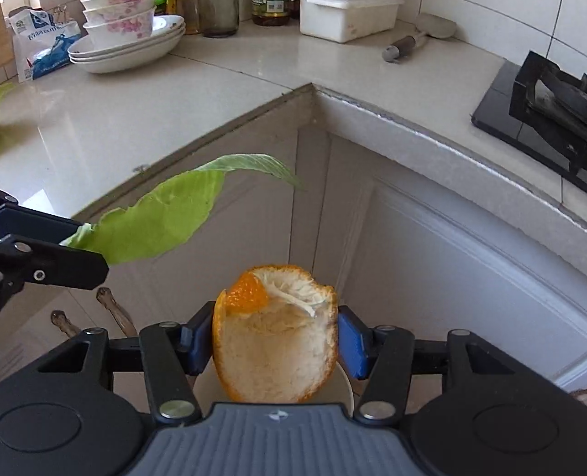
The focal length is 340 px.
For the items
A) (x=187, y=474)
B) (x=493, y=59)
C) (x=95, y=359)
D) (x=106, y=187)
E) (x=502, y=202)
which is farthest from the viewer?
(x=493, y=59)

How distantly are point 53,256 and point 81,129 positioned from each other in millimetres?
240

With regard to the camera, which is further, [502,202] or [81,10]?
[81,10]

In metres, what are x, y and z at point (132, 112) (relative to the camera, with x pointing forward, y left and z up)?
(0.306, 0.164, 0.129)

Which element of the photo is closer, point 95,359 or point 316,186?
point 95,359

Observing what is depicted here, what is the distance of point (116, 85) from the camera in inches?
14.18

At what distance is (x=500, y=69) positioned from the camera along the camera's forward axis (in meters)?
0.494

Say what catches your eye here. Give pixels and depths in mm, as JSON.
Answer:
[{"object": "orange peel", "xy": [276, 339], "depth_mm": 129}, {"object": "lidded white box", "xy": [347, 13], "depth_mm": 439}]

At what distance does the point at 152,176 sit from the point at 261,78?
19.3cm

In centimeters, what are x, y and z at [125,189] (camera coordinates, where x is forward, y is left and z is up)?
(23.5, 12.7, 3.7)

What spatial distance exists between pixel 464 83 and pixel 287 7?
35.0 centimetres

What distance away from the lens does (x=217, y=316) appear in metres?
0.126

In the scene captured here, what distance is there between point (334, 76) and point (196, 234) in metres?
0.262

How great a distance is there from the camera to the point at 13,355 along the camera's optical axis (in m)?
0.230

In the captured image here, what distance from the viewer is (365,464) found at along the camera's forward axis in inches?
1.72

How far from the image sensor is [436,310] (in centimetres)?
51.1

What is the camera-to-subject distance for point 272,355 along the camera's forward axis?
12.6 cm

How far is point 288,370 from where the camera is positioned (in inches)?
4.86
